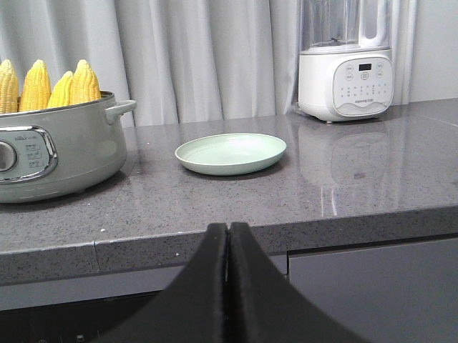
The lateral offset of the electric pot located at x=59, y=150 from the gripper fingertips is 23.1 cm left.
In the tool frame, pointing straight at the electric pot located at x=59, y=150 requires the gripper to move down.
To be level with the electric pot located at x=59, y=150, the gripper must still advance 36.8 cm.
